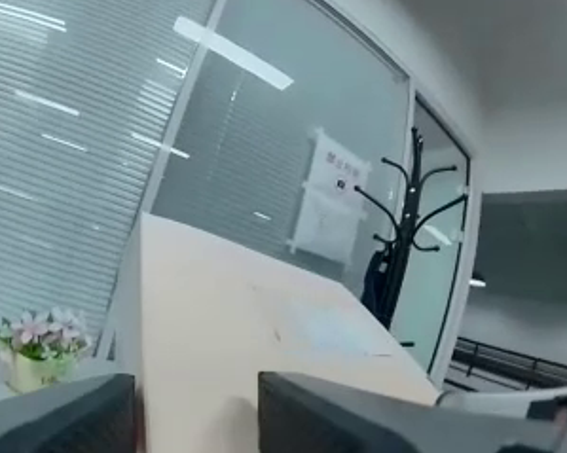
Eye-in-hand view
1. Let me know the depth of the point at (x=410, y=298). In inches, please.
~63.2 in.
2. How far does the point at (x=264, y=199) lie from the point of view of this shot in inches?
~38.4 in.
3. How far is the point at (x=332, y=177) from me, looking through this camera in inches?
~44.9 in.
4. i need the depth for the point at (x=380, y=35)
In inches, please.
~55.3 in.
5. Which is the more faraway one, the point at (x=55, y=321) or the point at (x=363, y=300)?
The point at (x=363, y=300).
